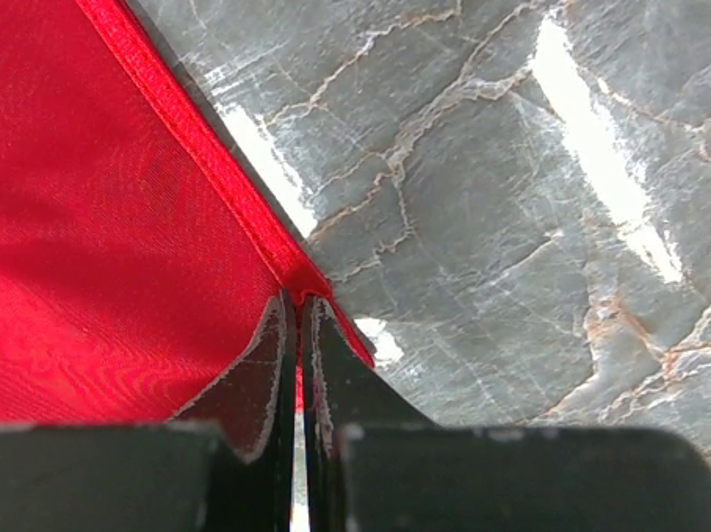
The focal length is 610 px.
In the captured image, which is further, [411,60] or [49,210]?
[49,210]

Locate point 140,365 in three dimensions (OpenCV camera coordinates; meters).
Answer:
(-0.062, 0.028, 0.173)

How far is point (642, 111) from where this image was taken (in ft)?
0.405

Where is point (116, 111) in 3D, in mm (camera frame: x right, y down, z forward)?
(-57, -37, 140)

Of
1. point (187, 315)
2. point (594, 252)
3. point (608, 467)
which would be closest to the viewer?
point (608, 467)

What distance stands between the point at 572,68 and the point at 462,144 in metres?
0.026

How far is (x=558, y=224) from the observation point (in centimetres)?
13.6

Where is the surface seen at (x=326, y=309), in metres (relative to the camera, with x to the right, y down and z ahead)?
(-0.007, 0.010, 0.138)

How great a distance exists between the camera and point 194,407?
8.5 centimetres

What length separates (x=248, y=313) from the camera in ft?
0.522

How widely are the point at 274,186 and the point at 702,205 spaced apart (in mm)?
91

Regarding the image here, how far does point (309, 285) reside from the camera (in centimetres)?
15.2

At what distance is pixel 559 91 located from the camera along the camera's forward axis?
0.407ft

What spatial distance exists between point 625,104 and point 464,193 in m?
0.036

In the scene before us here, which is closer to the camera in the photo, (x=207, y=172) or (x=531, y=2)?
(x=531, y=2)

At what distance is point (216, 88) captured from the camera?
0.437 ft

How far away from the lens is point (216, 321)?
162 mm

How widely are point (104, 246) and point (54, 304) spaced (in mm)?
27

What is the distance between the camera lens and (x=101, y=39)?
0.436 feet

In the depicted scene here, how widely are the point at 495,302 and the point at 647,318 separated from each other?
33 mm

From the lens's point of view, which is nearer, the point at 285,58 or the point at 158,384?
the point at 285,58

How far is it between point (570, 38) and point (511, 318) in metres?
0.064

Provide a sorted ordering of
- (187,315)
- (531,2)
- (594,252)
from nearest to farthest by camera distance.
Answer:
(531,2)
(594,252)
(187,315)
